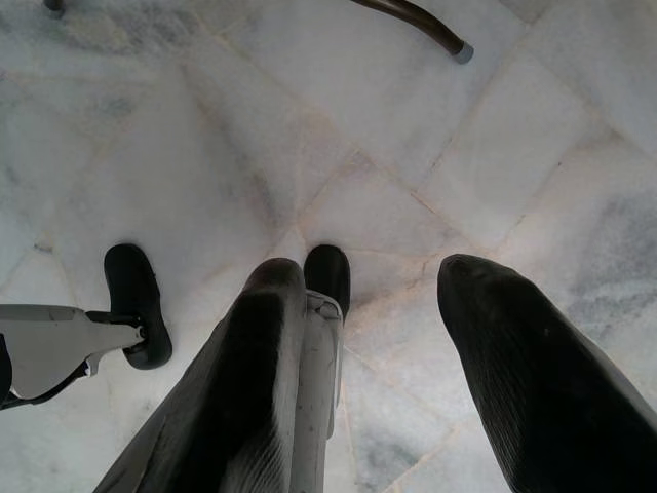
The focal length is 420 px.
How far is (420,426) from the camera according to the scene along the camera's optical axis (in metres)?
0.638

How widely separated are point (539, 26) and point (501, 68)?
8.3 cm

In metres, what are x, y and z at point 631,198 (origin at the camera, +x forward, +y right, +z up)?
(0.614, 0.451, 0.069)

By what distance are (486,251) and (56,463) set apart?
776 millimetres

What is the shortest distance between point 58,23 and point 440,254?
705mm

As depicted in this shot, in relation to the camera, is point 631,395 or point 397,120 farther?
point 397,120

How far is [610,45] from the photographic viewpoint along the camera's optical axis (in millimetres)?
610

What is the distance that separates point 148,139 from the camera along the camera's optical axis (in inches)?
25.66

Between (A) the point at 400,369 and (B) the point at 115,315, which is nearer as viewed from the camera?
(B) the point at 115,315

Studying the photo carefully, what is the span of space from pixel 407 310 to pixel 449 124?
0.289 m

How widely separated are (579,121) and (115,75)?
71.9cm

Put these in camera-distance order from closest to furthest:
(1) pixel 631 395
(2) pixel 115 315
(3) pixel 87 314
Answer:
(1) pixel 631 395 < (3) pixel 87 314 < (2) pixel 115 315

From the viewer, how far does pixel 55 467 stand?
0.686 metres

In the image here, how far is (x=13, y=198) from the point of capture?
0.671m

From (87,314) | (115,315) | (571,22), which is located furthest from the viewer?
(571,22)

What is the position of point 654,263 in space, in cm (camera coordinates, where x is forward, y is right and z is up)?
(61.4, 48.4, -2.8)

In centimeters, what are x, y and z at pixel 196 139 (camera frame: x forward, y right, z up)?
(64.7, -20.8, 16.5)

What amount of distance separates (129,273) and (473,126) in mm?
567

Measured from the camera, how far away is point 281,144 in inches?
25.17

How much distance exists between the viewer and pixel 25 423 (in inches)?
27.00

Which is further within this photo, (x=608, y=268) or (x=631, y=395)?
(x=608, y=268)

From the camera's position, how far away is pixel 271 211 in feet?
2.110

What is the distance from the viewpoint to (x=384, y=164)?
2.067 feet
